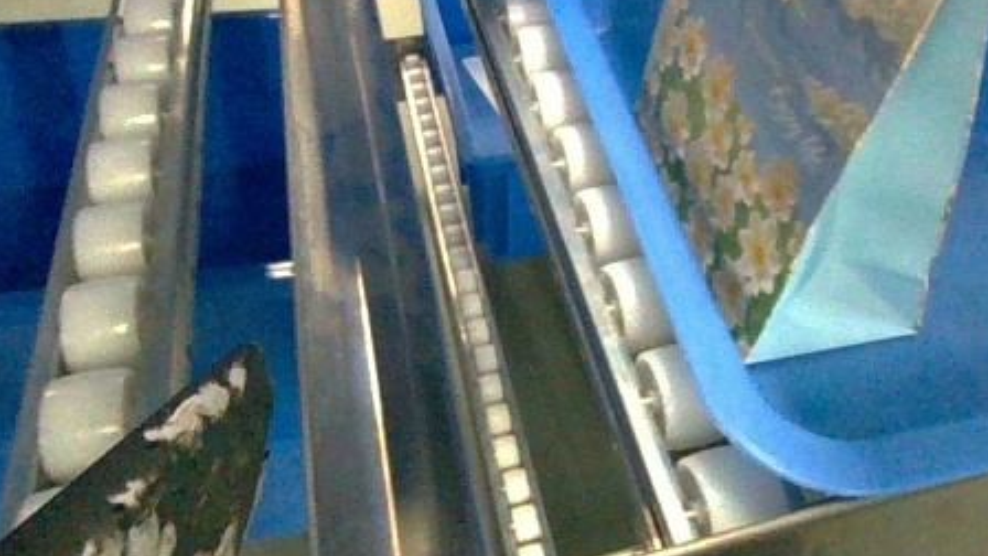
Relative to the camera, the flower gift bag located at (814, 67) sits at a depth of 22.5 centimetres.
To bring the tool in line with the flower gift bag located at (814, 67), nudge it right.
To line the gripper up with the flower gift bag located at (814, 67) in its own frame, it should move 5.4 centimetres to the right and 2.3 centimetres down.
